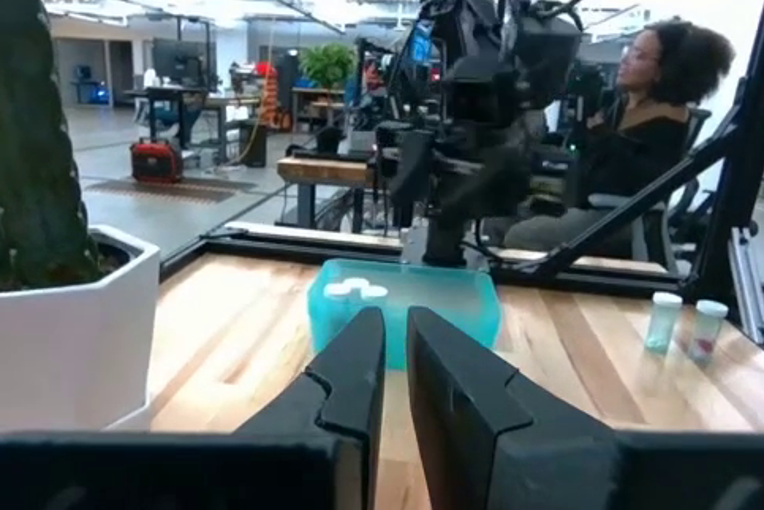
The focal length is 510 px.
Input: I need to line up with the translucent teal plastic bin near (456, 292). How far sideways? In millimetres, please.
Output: 92 mm right, more or less.
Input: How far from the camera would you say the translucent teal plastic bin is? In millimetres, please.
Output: About 533 mm.
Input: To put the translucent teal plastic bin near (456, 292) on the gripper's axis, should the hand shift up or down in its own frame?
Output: You'd move down.
